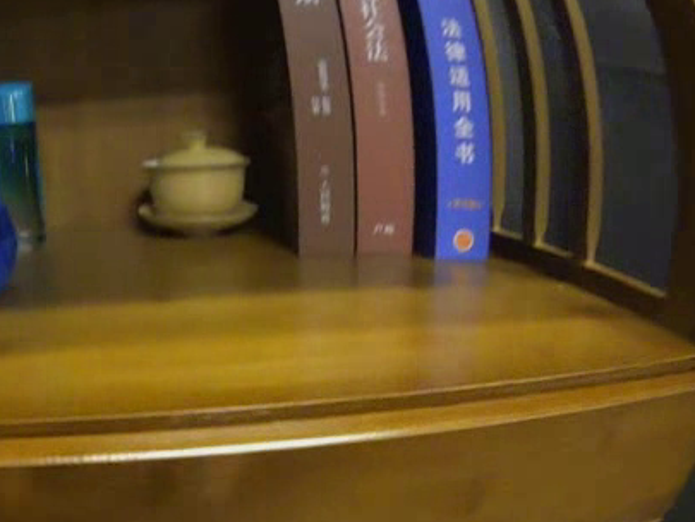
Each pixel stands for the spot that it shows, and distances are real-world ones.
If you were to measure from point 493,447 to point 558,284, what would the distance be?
18.9cm

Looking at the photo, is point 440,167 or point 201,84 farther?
point 201,84

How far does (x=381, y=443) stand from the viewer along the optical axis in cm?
14.4

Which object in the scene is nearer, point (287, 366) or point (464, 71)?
point (287, 366)

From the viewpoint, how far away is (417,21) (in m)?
0.323

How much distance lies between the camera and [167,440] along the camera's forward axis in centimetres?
13.1

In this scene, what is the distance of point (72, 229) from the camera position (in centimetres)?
40.5

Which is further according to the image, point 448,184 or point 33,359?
point 448,184

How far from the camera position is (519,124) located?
0.361 m

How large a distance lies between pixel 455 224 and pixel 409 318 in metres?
0.138

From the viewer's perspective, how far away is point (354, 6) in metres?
0.319

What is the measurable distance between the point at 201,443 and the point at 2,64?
0.423 metres

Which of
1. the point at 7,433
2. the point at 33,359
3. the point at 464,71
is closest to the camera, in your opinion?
the point at 7,433

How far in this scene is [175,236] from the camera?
0.384 meters

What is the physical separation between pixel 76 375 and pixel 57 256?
19.1 cm

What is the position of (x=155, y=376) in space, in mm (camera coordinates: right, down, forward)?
(-58, 41, 161)

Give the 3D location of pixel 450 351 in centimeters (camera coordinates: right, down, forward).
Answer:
(3.9, 3.5, 20.3)

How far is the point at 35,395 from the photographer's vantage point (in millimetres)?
140

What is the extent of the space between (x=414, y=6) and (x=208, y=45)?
0.200 meters

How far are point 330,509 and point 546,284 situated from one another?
8.66 inches

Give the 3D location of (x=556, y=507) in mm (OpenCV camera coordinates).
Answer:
(86, 92, 180)

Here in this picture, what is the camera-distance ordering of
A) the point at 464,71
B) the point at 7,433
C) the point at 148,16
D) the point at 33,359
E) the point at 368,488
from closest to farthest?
the point at 7,433
the point at 368,488
the point at 33,359
the point at 464,71
the point at 148,16

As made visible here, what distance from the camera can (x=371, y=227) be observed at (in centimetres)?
35.4
